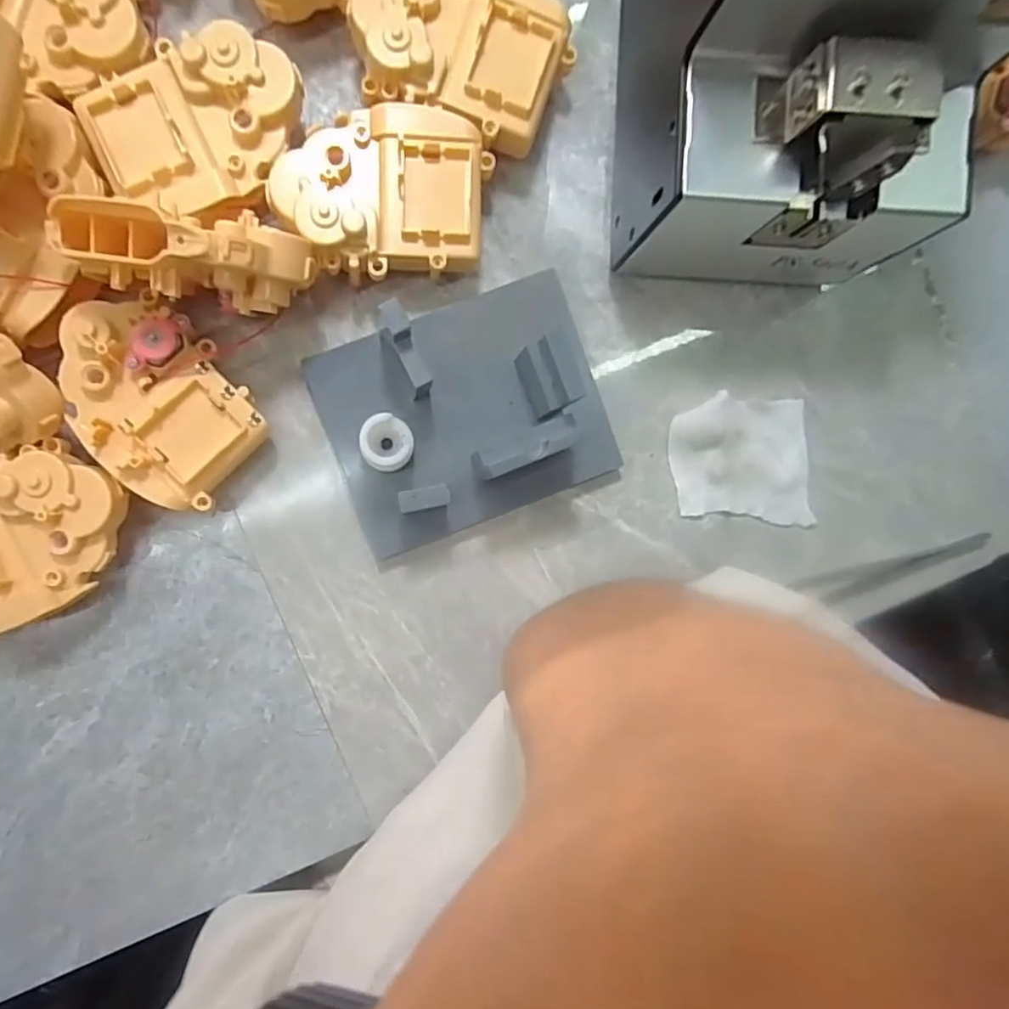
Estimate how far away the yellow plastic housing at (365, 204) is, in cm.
29.1
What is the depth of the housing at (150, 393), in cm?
29.1
